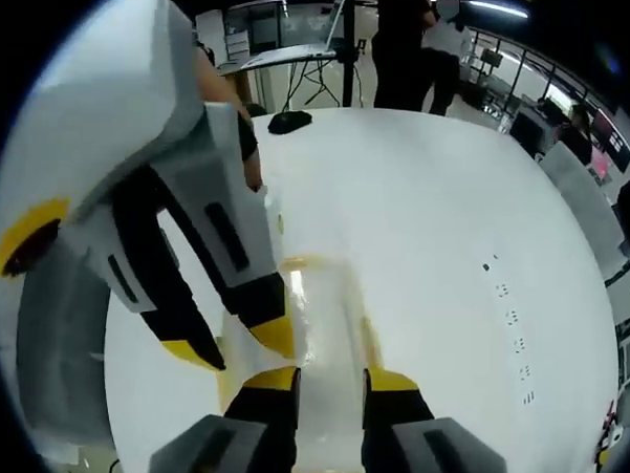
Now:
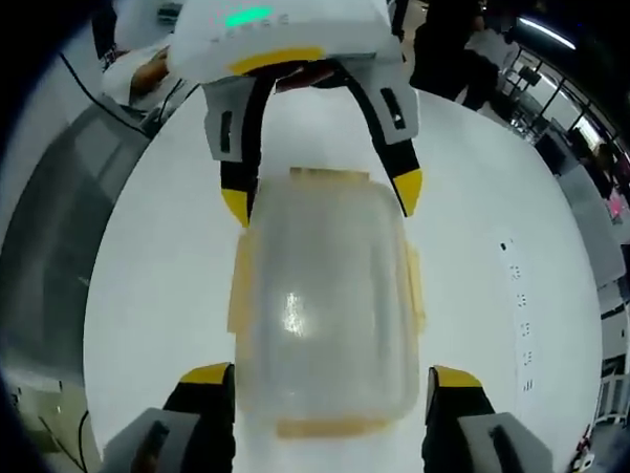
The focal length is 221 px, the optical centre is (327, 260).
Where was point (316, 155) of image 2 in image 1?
[277, 217]
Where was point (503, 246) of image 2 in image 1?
[486, 267]
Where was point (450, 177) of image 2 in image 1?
[418, 204]
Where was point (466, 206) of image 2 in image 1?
[439, 232]
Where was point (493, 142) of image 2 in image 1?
[463, 144]
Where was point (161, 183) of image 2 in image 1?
hidden
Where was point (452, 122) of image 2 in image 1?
[416, 135]
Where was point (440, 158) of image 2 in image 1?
[407, 185]
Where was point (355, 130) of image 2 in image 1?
[315, 177]
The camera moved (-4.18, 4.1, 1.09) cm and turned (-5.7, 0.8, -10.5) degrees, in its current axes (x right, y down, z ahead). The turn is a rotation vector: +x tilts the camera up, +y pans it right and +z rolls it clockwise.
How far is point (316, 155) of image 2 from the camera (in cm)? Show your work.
Same point in image 1: (277, 217)
Lens distortion: too large to triangulate
Estimated depth: about 27.0 cm
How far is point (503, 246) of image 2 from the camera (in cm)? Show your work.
Same point in image 1: (486, 267)
Lens distortion: too large to triangulate
Estimated depth: about 25.2 cm
